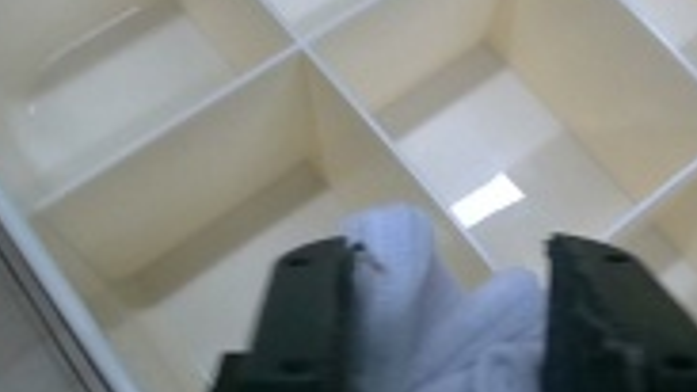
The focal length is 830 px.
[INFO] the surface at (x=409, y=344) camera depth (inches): 4.4
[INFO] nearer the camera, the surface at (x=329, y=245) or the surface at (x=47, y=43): surface at (x=329, y=245)
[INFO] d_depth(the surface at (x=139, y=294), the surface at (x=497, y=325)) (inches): 2.6
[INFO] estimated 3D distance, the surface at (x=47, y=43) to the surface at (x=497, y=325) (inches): 5.4
